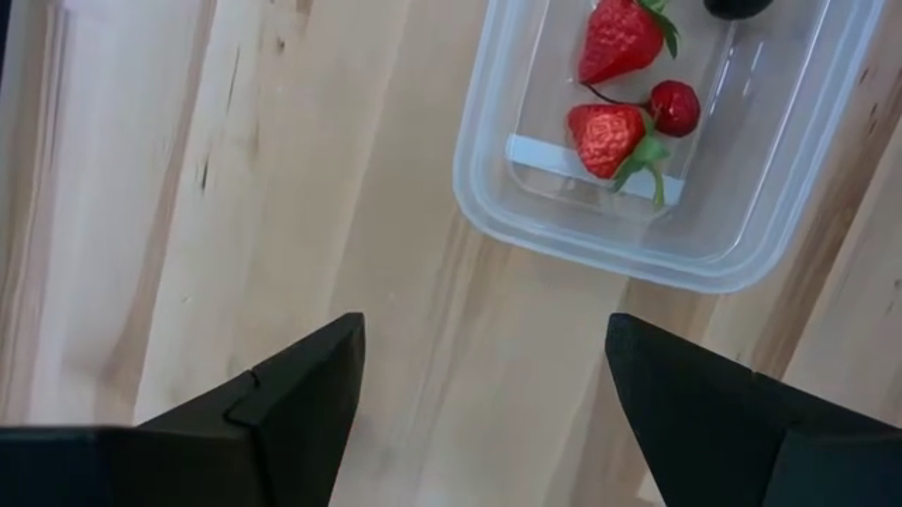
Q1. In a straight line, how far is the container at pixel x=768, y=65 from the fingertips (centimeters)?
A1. 19.1 centimeters.

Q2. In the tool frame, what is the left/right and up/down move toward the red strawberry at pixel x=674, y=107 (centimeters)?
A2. Right by 8.2 centimeters, then up by 5.0 centimeters.

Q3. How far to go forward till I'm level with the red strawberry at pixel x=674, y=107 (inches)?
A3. 4.1 inches.

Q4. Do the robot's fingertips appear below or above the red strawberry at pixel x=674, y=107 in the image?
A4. Below.

